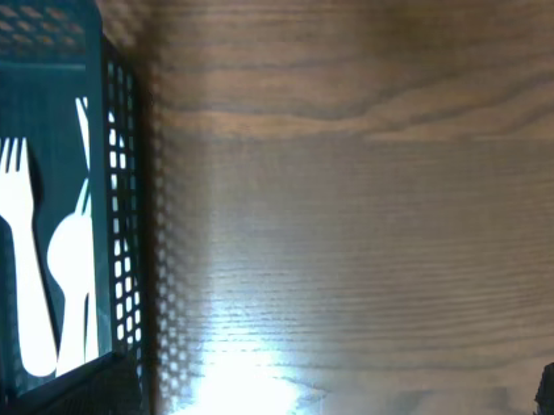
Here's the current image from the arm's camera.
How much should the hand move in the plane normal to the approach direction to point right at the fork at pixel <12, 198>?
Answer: The alignment correction needed for the fork at pixel <12, 198> in the end effector's frame is 21.0 cm left and 2.2 cm down.
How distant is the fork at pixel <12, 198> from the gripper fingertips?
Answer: 28.2 cm.
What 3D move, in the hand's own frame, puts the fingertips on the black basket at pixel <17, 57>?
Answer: Move the gripper 19.9 cm left, 6.3 cm up and 21.3 cm forward.
